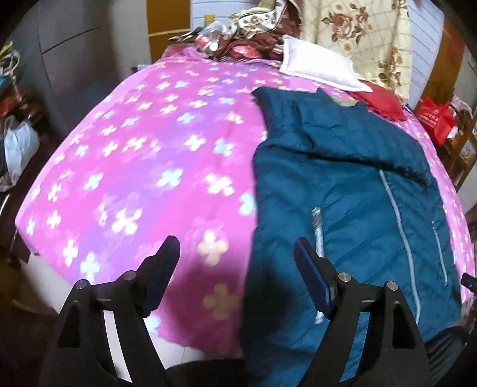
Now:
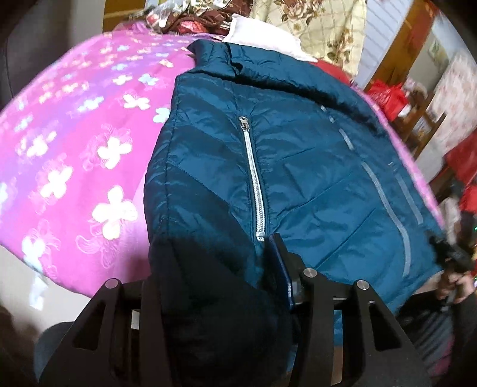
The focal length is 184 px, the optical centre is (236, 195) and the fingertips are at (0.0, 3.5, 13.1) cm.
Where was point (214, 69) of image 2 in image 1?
[288, 143]
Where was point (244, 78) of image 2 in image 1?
[315, 154]
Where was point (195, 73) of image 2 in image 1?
[270, 147]
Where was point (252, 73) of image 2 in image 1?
[323, 150]
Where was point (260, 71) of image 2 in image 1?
[330, 146]
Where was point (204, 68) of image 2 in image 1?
[278, 141]
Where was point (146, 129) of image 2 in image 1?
[237, 224]
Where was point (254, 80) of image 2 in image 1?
[324, 156]
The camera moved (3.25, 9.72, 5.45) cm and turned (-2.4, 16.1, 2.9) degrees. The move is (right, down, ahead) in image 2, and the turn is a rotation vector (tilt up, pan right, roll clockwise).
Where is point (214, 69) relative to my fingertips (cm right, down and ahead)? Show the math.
Same point in image 1: (288, 143)
Lens distortion: too large to triangulate
Estimated depth ≈ 23.7 cm
Right of the camera ≈ -3.4 cm
Down from the camera ≈ -19.7 cm
From the fingertips = (right, down, depth) - fingertips = (-3.4, -19.7, 23.7) - (0.0, 3.5, 13.1) = (-3.4, -23.2, 10.6) cm
Between the fingers? no
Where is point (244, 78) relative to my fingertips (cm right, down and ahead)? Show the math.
Same point in image 1: (315, 154)
Lens distortion: too large to triangulate
Estimated depth ≈ 24.4 cm
Right of the camera ≈ 1.2 cm
Down from the camera ≈ -18.2 cm
From the fingertips = (right, down, depth) - fingertips = (1.2, -18.2, 24.4) - (0.0, 3.5, 13.1) = (1.2, -21.7, 11.3) cm
Between the fingers? no
